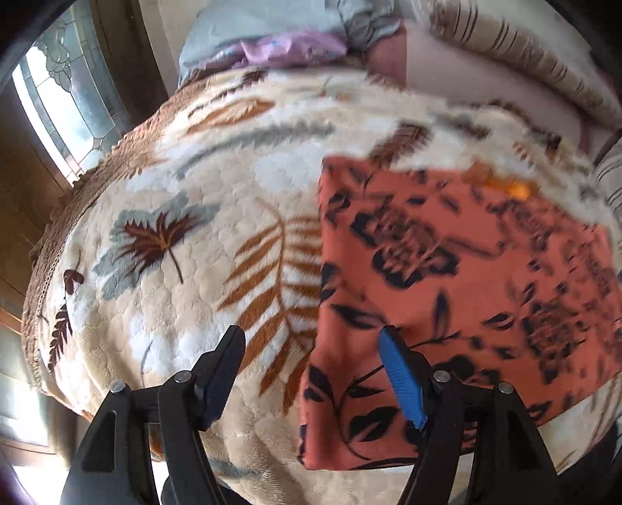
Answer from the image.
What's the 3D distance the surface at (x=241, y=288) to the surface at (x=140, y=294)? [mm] 98
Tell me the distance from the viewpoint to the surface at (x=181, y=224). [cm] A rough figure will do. 20
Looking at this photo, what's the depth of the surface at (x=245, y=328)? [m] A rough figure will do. 0.15
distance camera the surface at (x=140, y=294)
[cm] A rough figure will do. 17
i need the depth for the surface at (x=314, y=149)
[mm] 262
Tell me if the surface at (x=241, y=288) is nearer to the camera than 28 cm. yes
